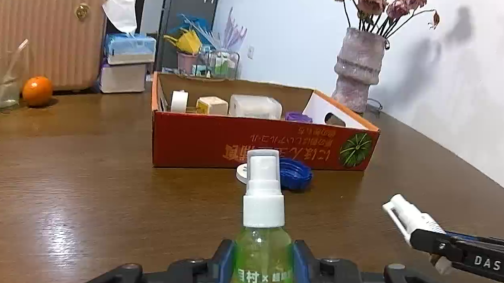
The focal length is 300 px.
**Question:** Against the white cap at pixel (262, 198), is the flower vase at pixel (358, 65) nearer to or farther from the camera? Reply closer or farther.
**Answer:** farther

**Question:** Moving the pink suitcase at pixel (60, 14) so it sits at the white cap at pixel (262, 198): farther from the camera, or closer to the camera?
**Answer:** closer

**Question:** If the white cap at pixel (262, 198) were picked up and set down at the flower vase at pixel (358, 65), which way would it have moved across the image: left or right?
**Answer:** right

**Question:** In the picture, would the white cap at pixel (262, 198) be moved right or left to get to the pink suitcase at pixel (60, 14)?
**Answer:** left

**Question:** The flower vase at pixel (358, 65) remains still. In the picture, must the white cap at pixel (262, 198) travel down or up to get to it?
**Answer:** up

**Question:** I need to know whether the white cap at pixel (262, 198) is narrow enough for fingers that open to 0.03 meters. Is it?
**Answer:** yes

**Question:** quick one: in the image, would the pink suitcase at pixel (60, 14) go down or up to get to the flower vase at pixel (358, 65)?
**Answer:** down

